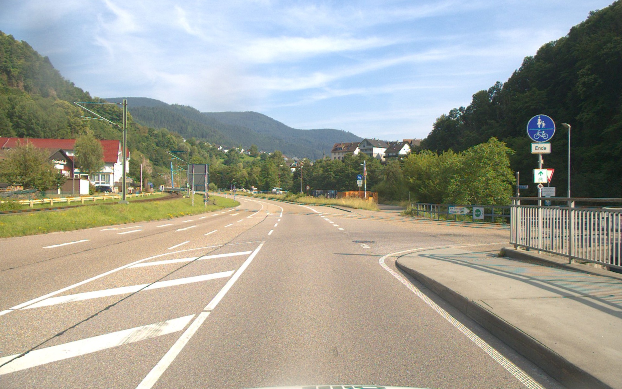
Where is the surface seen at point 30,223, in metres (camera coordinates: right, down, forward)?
(-11.05, 1.19, 20.26)

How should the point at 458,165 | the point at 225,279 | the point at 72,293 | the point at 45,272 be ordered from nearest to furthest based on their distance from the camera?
the point at 72,293 → the point at 225,279 → the point at 45,272 → the point at 458,165

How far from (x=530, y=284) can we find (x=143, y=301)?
226 inches

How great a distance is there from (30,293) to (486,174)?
147ft

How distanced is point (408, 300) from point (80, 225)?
19.7 metres

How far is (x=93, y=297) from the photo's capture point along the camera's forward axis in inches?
307

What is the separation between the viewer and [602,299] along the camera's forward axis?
6.63 meters

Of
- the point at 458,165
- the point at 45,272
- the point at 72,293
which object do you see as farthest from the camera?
the point at 458,165

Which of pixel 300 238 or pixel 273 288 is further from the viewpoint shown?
pixel 300 238

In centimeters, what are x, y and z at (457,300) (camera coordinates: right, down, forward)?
(200, 146, 739)

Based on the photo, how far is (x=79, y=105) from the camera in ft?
124

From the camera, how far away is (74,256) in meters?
13.3

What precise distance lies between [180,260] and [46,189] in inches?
2471

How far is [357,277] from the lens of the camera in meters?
9.77

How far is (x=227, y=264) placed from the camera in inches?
452

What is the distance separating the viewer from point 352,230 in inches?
918

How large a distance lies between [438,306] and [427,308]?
182 millimetres

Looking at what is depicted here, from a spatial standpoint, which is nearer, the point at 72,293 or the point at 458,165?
the point at 72,293

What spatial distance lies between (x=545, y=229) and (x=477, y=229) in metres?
14.5

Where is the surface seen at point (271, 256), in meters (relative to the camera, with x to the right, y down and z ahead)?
(-1.11, 1.55, 13.12)

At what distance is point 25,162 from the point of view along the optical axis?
60.1m

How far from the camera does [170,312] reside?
6821 mm

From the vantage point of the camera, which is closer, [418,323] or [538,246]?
[418,323]
